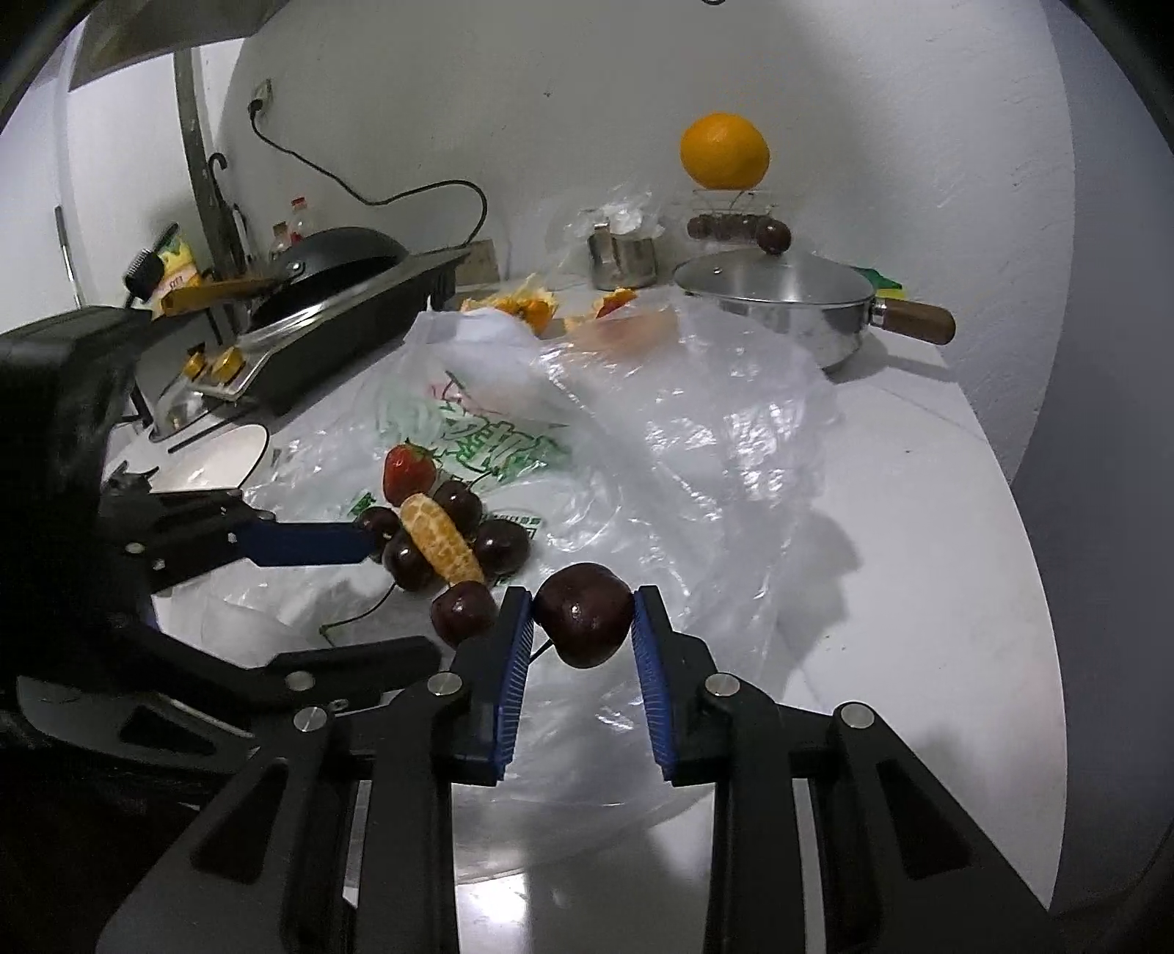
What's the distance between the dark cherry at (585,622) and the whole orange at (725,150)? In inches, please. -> 18 inches
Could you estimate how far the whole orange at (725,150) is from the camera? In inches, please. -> 13 inches
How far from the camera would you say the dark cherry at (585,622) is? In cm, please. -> 11 centimeters
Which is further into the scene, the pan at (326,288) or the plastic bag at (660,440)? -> the pan
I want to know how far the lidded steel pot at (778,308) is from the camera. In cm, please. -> 27 centimeters
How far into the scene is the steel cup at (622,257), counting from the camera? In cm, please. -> 51 centimeters
